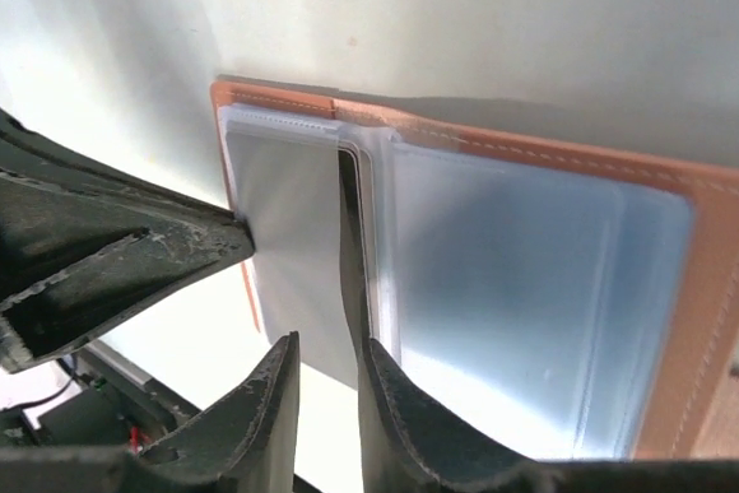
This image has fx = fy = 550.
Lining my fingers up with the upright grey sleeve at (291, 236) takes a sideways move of 0.012 meters left.
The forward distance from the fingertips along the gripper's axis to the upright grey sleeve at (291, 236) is 0.045 meters.
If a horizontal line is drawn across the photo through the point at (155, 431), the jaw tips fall above it.
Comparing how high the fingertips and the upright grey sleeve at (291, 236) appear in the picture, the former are lower.
